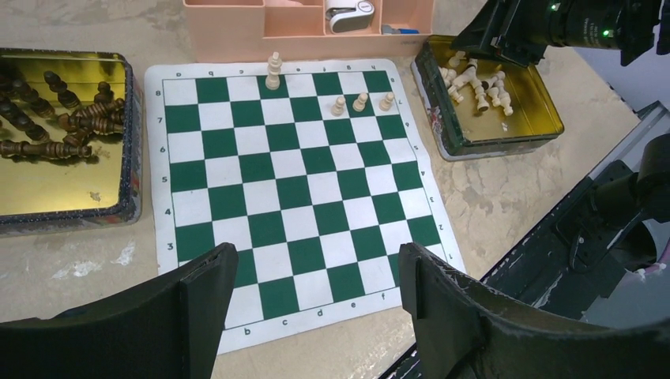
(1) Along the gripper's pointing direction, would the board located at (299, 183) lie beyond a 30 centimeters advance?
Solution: no
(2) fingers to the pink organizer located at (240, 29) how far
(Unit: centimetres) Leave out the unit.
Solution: 33.8
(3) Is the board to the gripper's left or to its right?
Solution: left
